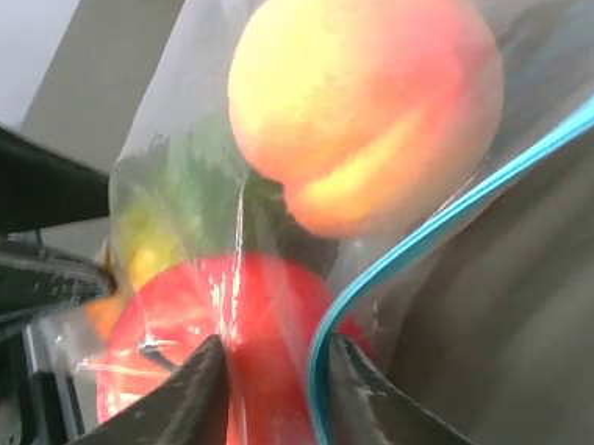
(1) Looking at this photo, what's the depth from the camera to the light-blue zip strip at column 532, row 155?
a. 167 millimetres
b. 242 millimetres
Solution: a.
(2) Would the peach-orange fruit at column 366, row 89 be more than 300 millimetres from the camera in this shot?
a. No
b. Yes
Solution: a.
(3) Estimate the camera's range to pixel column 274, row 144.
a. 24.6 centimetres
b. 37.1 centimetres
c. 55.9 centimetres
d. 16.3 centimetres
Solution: d.
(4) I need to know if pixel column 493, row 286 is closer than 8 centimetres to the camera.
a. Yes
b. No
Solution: b.
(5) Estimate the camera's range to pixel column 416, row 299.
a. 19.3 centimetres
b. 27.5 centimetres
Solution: a.
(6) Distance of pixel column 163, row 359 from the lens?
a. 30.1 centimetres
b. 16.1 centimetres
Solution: b.
